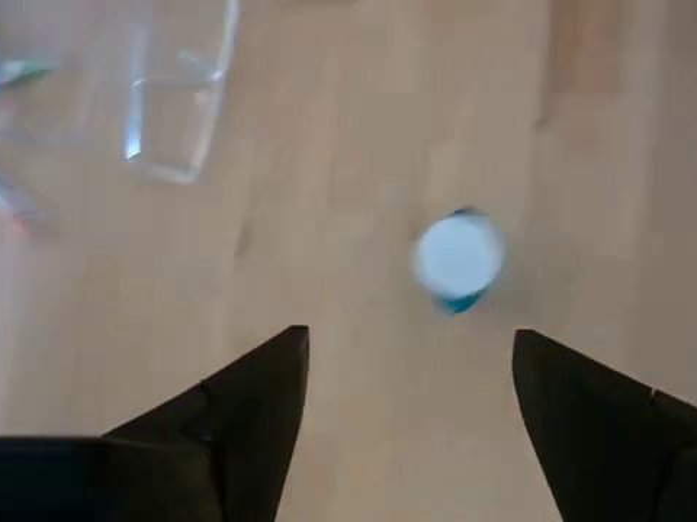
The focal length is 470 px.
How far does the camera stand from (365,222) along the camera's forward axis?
23.2 centimetres

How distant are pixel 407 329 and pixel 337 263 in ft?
0.15

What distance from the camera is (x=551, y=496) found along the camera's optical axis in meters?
0.20

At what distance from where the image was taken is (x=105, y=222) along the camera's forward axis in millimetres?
271

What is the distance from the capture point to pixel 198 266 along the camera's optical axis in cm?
25.4

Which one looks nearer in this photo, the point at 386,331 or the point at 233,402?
the point at 233,402

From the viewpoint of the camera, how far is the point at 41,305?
27.9cm

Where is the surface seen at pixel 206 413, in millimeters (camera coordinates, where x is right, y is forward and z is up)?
(-19, 65, -21)

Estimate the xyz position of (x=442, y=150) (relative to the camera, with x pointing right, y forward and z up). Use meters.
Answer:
(0.045, 0.224, 0.053)

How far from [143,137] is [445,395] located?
214 millimetres

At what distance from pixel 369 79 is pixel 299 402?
18.5cm

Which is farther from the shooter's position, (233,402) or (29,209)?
(29,209)

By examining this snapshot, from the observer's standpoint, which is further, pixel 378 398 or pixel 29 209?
pixel 29 209

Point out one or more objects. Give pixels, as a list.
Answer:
- white cap (459, 258)

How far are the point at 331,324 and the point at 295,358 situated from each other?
142mm

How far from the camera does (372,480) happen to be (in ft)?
0.73

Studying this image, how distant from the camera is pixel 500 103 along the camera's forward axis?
0.718 feet

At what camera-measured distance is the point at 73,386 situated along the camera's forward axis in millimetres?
269
